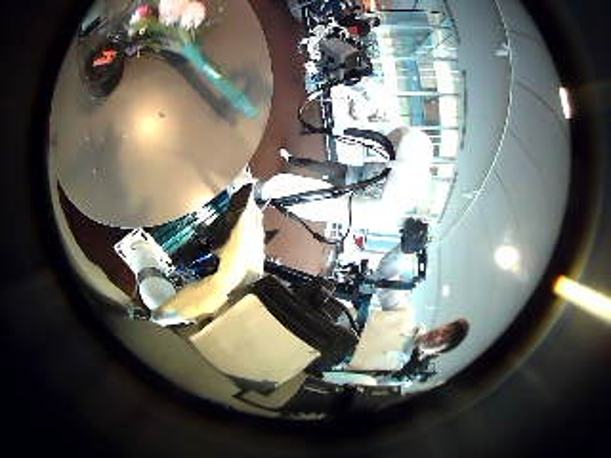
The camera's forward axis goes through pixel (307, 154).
Between the spot at pixel (270,165) and the spot at pixel (188,124), the one lying at greater depth is the spot at pixel (270,165).
The image puts the spot at pixel (293,239) at a depth of 7.2 feet.
The depth of the spot at pixel (289,140) is 7.0 feet.
The image puts the spot at pixel (252,163) at a depth of 5.0 feet.
Between the spot at pixel (273,151) and the spot at pixel (252,163), the distance is 1.2 feet.
Relative to the camera, the spot at pixel (273,151) sits at a depth of 6.0 feet.
